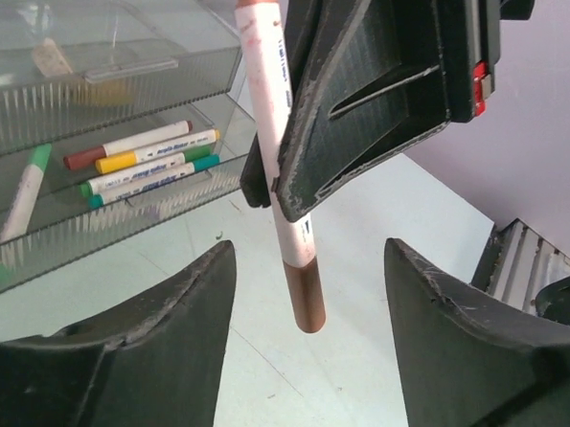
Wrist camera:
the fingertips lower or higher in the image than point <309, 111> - Lower.
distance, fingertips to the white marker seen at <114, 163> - 10 in.
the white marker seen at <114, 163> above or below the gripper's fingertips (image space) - Above.
